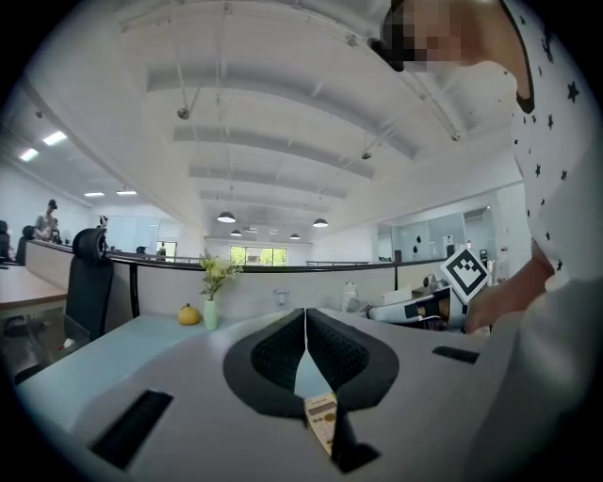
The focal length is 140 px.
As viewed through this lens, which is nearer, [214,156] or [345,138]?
[345,138]

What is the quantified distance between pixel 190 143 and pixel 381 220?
5.52m

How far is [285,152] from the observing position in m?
3.11

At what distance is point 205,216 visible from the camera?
17.100 ft

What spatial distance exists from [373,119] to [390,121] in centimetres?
34.5

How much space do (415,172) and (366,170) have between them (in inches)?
59.23

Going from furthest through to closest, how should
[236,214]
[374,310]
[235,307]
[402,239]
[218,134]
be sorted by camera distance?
[236,214] > [402,239] > [218,134] > [235,307] > [374,310]

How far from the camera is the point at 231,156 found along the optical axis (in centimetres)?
326.0

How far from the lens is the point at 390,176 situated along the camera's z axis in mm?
3587

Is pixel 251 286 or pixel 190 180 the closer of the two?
pixel 251 286

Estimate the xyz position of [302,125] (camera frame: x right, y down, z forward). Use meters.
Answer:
(0.010, -2.405, 2.525)

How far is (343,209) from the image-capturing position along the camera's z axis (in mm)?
5450

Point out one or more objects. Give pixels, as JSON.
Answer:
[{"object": "calculator", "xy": [320, 421]}]

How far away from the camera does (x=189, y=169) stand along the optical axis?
132.45 inches

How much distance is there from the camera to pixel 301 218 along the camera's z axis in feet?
20.32

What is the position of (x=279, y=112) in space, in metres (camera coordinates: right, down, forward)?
(-0.442, -2.448, 2.176)

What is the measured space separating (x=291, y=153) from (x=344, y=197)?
9.546 feet

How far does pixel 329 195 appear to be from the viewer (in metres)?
5.01
